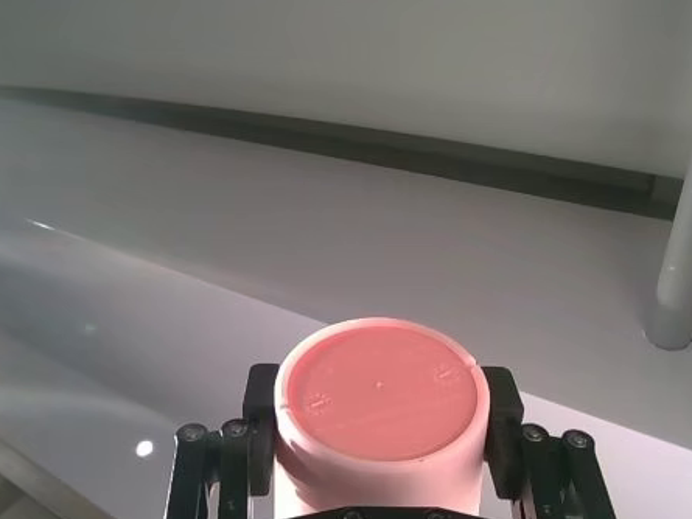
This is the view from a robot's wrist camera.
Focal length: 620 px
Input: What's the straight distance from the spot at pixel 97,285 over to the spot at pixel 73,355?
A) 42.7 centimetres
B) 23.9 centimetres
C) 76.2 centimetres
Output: A) 42.7 centimetres
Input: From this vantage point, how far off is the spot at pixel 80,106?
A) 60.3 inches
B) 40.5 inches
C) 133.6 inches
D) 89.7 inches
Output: A) 60.3 inches
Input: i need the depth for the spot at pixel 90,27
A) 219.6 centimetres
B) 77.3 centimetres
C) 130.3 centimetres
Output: C) 130.3 centimetres
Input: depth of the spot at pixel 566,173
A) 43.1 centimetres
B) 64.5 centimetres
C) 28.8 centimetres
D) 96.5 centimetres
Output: D) 96.5 centimetres
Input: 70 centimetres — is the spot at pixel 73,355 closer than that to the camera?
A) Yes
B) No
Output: B) No
